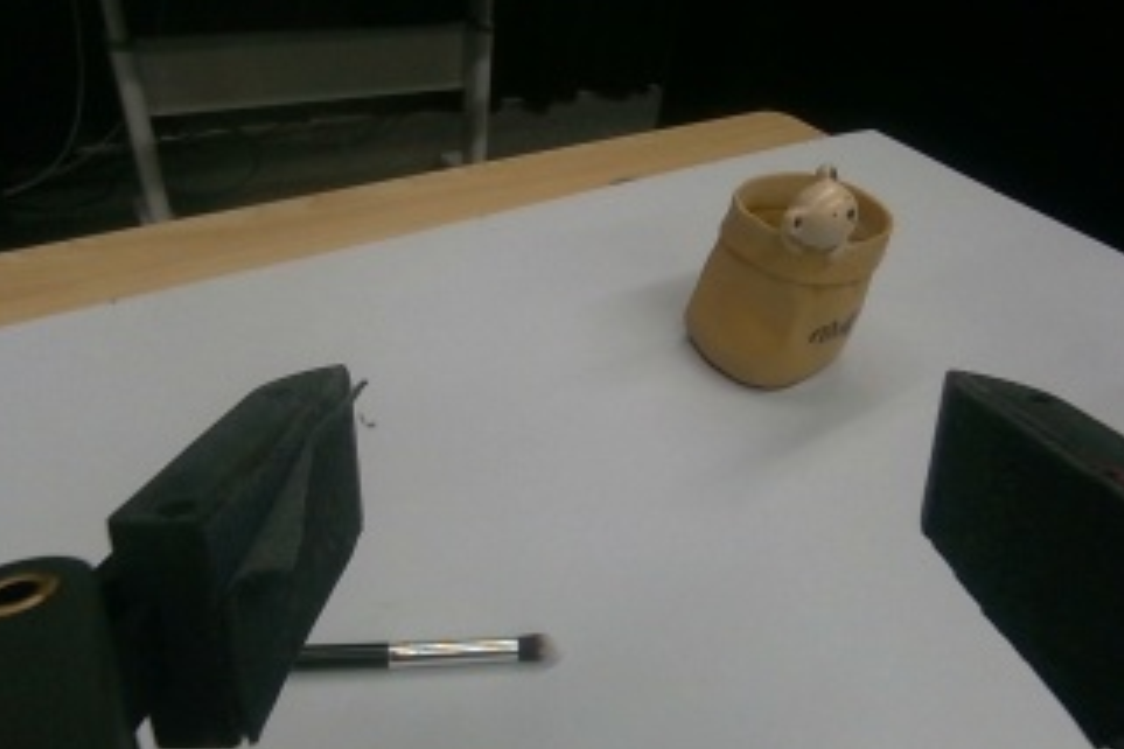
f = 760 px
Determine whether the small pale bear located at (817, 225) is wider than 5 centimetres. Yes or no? No
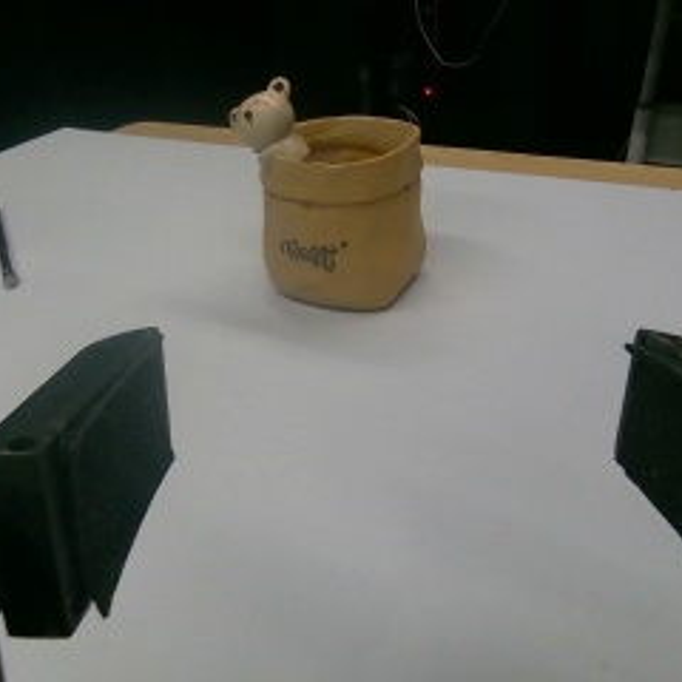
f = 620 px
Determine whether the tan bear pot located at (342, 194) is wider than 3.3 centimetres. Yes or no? Yes
